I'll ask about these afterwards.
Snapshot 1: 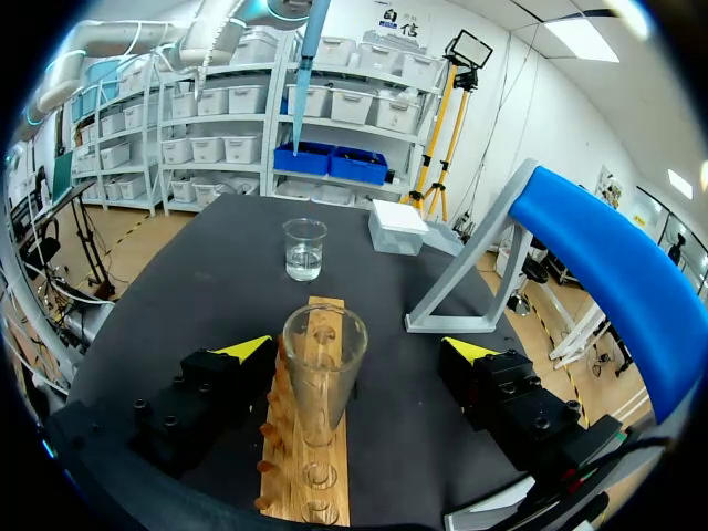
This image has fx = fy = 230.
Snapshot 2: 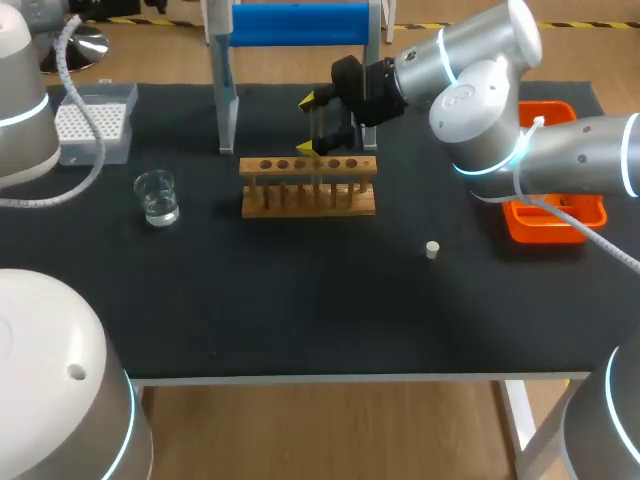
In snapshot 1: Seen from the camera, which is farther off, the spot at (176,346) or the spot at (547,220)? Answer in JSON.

{"result": "spot at (176,346)"}

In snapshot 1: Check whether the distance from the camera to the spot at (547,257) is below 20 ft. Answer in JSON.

{"result": true}

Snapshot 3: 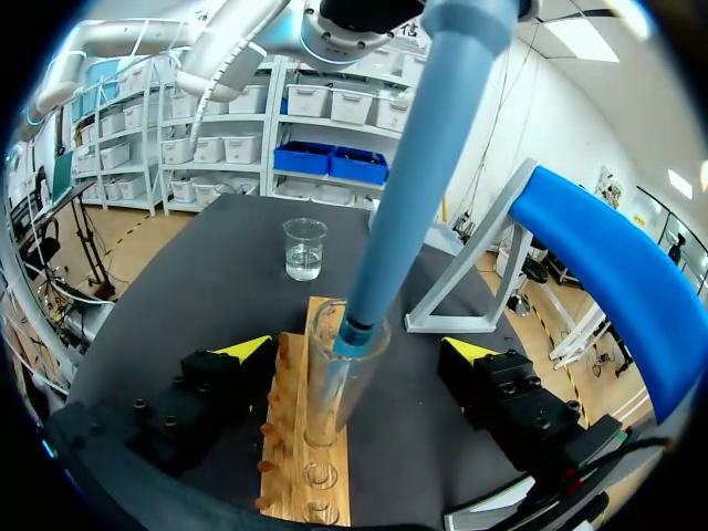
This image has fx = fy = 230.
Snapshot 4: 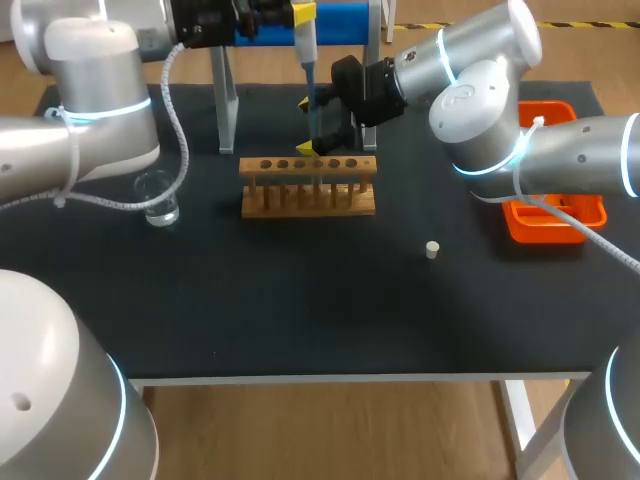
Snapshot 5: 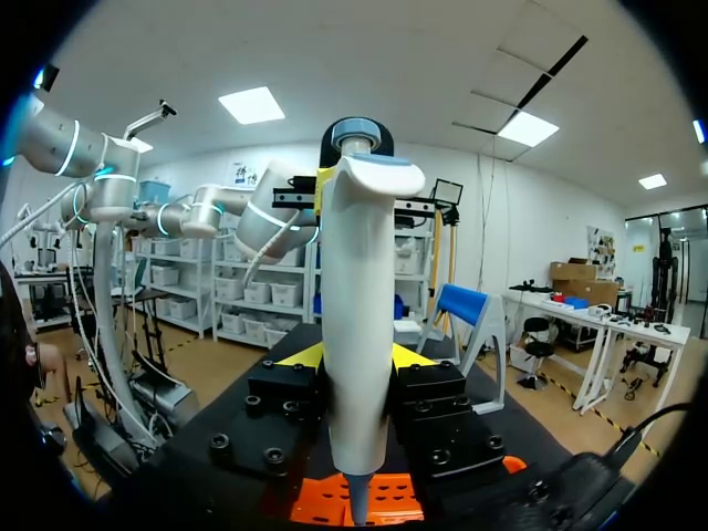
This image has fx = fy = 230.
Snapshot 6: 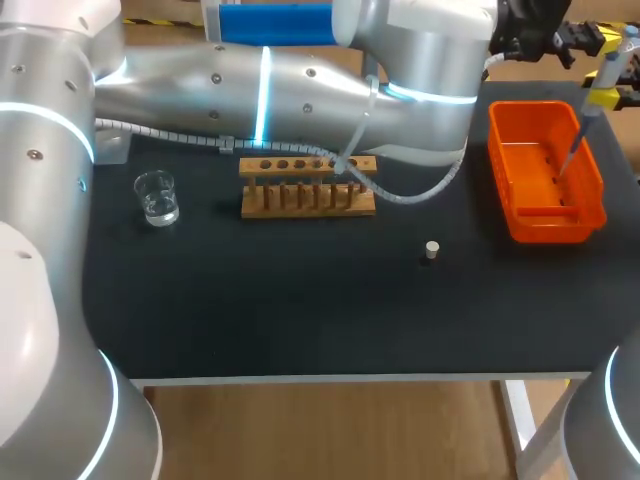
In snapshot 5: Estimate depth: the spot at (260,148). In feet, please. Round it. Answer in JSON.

{"result_ft": 9}

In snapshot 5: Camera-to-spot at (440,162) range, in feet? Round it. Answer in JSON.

{"result_ft": 9}

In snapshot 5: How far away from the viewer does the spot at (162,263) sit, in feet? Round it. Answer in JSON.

{"result_ft": 9}

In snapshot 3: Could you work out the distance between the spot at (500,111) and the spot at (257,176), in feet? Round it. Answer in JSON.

{"result_ft": 8}

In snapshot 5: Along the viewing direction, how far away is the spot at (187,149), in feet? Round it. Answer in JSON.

{"result_ft": 9}

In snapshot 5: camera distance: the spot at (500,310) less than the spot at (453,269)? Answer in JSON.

{"result": true}

